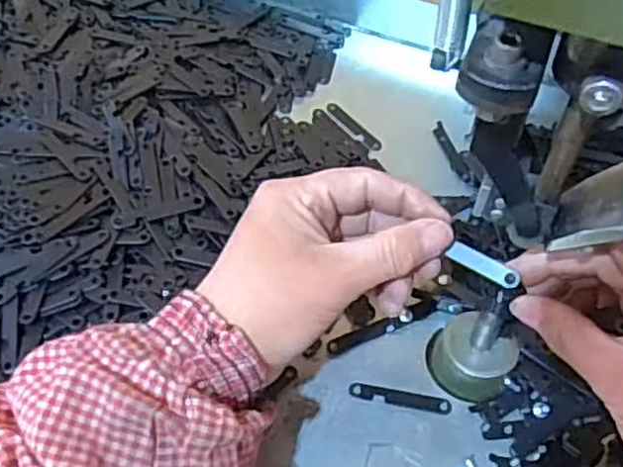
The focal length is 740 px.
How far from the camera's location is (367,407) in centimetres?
37.8

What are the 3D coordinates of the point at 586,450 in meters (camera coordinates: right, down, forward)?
(0.136, 0.108, 0.363)

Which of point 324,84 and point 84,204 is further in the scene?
point 324,84

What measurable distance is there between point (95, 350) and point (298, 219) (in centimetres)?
10.1

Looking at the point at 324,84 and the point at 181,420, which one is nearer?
the point at 181,420

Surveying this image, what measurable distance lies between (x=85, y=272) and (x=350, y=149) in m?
0.186

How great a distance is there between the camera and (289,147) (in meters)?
0.476

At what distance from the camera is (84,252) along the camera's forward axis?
0.406 metres

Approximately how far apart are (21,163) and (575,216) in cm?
31.7

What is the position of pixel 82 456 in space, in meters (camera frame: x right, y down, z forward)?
(-0.086, 0.084, 0.279)

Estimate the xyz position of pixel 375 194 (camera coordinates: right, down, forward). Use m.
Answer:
(0.030, -0.018, 0.338)

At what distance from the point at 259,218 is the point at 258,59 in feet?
0.782

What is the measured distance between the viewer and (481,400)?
382 millimetres

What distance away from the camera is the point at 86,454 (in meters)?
0.280

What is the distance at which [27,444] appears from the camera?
0.936ft

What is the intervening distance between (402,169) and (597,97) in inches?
10.16

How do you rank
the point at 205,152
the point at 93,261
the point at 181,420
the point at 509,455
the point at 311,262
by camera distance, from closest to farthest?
the point at 181,420 → the point at 311,262 → the point at 509,455 → the point at 93,261 → the point at 205,152

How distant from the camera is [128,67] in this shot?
1.646 ft

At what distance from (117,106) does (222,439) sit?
0.265 m

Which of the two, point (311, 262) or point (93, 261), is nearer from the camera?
point (311, 262)

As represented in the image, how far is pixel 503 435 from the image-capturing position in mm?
370

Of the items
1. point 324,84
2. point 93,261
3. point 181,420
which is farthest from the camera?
point 324,84

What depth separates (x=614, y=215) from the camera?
273 mm
